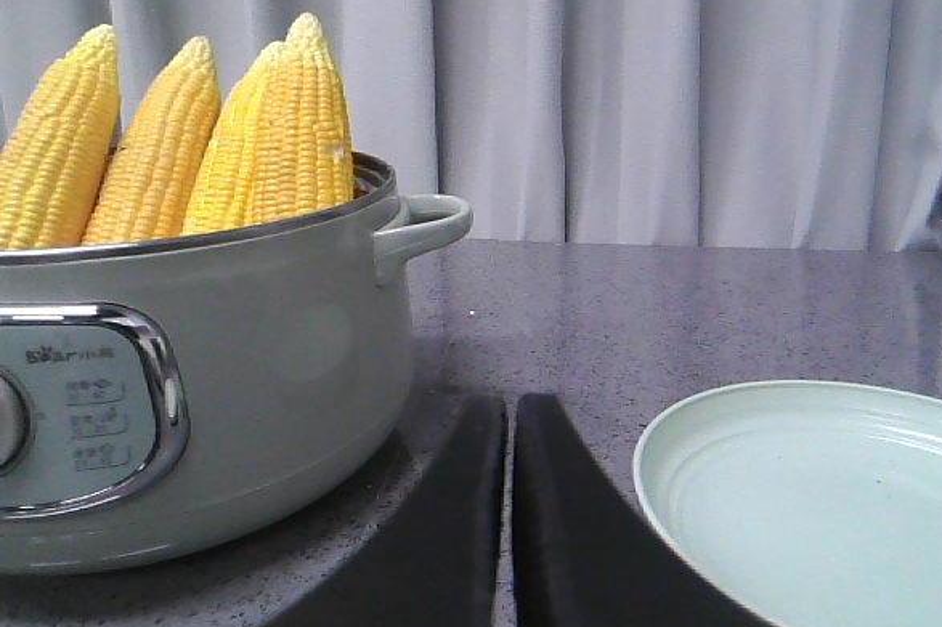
Q: Hit the corn from its left side, as seen in the image: would it move toward the picture's middle?
A: Yes.
Q: In a horizontally flipped, selfie-style version of this photo, is the corn on the right or left?
A: Right.
